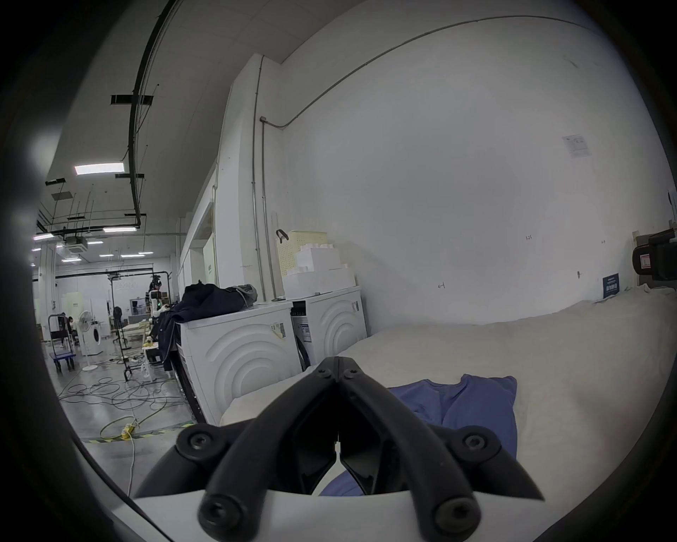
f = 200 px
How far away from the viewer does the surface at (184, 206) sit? 440.7 centimetres
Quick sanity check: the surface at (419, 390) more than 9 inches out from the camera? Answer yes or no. Yes
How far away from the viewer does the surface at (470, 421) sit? 32.5 centimetres
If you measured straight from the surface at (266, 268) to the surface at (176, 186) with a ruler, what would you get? 435.0 centimetres
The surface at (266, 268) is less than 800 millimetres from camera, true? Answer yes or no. No
